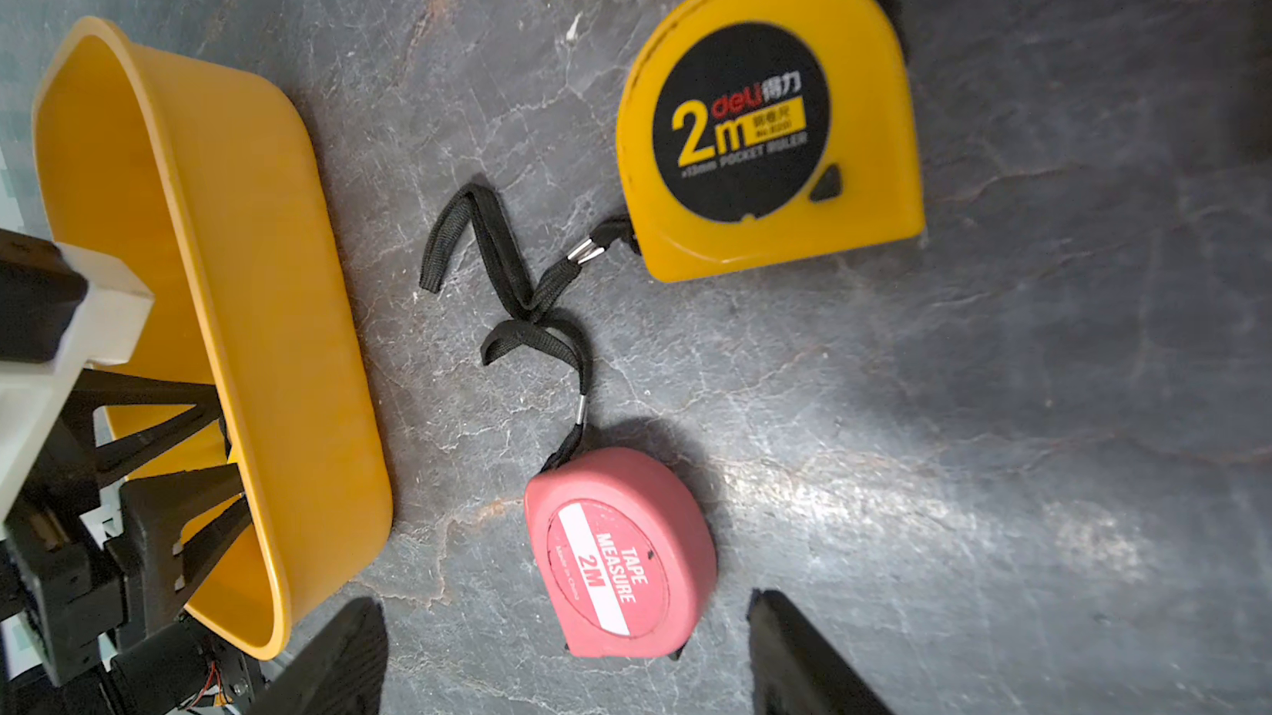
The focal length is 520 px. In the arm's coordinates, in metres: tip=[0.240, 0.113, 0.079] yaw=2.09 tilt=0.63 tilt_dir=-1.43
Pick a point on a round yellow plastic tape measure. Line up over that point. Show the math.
Round yellow plastic tape measure: pixel (770, 167)
Going straight down, the gripper lands at: (706, 472)
Error right in the image ≈ 0.017 m
Error up in the image ≈ 0.079 m
Image right, in the arm's axes = (cos(yaw), sin(yaw)) = (cos(2.09), sin(2.09)) = (-0.496, 0.868)
Image up, in the arm's axes = (-sin(yaw), cos(yaw)) = (-0.868, -0.496)
Move = error right × image right + error up × image up = 0.017 × (-0.496, 0.868) + 0.079 × (-0.868, -0.496) = (-0.077, -0.024) m
Goal = tip + move = (0.240, 0.113) + (-0.077, -0.024) = (0.163, 0.089) m
Distance to move = √((-0.077)² + (-0.024)²) = 0.081 m
Lined up before moving (within 0.02 m)? 0.081 ≥ 0.02, so no
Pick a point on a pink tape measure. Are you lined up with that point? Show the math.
Pink tape measure: pixel (621, 536)
Going straight down, the gripper lands at: (706, 472)
Error right in the image ≈ -0.017 m
Error up in the image ≈ -0.016 m
Image right, in the arm's axes = (cos(yaw), sin(yaw)) = (cos(2.09), sin(2.09)) = (-0.496, 0.868)
Image up, in the arm's axes = (-sin(yaw), cos(yaw)) = (-0.868, -0.496)
Move = error right × image right + error up × image up = -0.017 × (-0.496, 0.868) + (-0.016) × (-0.868, -0.496) = (0.022, -0.007) m
Goal = tip + move = (0.240, 0.113) + (0.022, -0.007) = (0.262, 0.106) m
Distance to move = √(0.022² + (-0.007)²) = 0.023 m
Lined up (within 0.02 m)? 0.023 ≥ 0.02, so no
